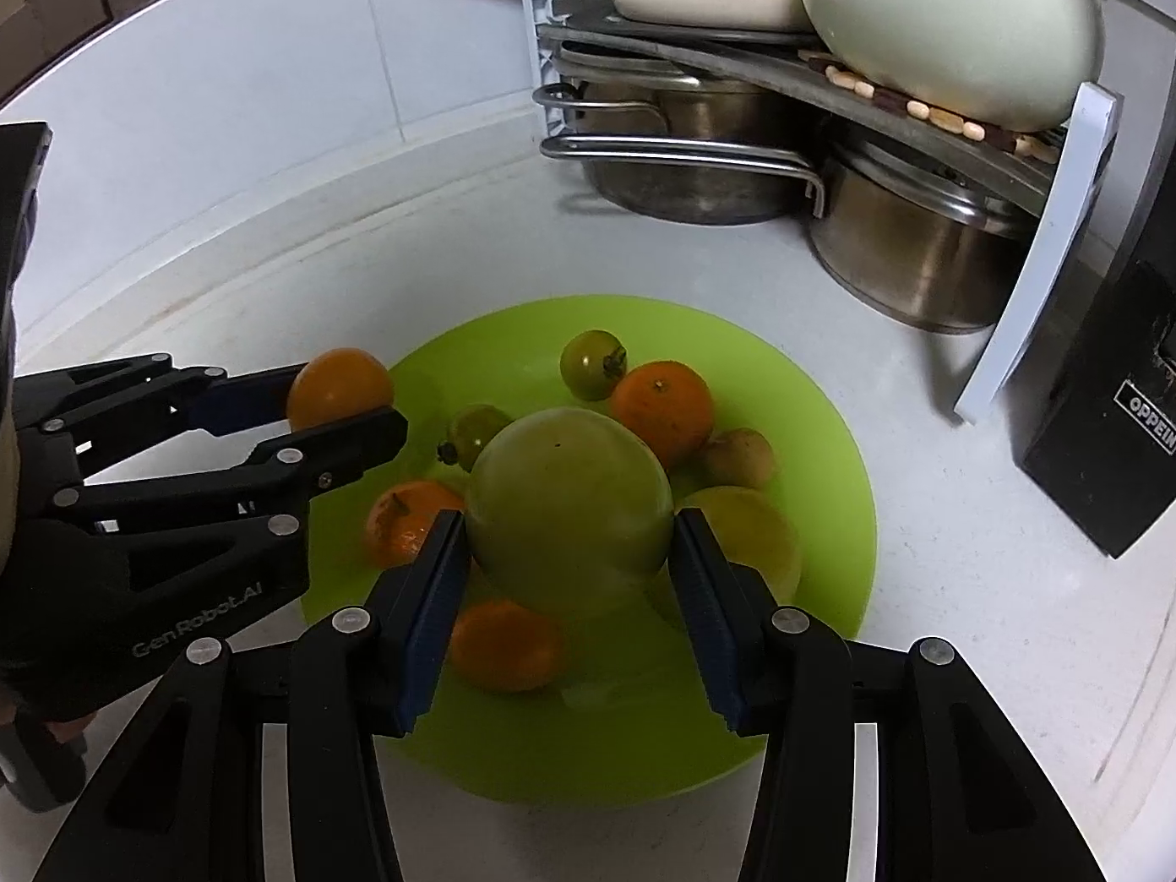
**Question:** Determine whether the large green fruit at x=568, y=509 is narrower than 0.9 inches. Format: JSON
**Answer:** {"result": false}

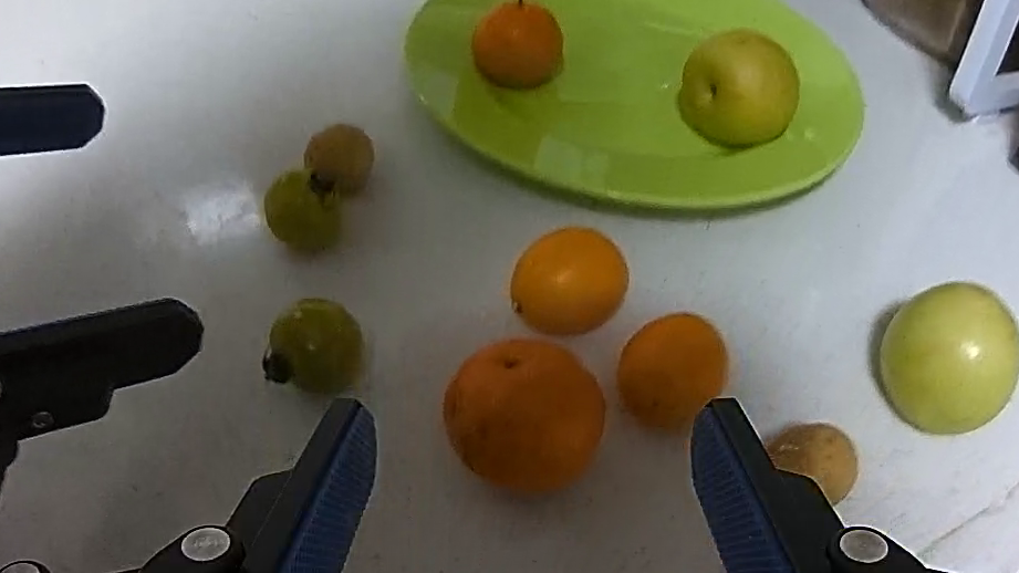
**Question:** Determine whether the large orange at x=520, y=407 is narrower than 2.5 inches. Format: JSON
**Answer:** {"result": true}

